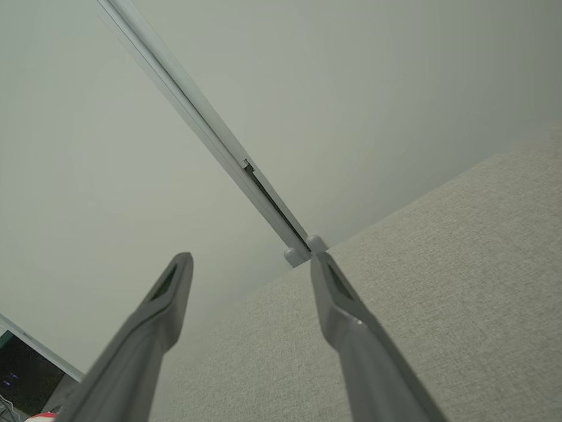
I'm trying to figure out how much farther back the surface at [75, 251] is than the surface at [463, 133]. Any idea? 4.0 inches
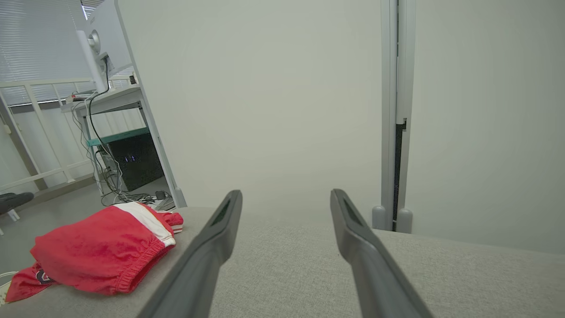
I'm trying to figure out how much farther back the surface at [49, 183] is than the surface at [50, 293]. Any idea? 61.0 inches
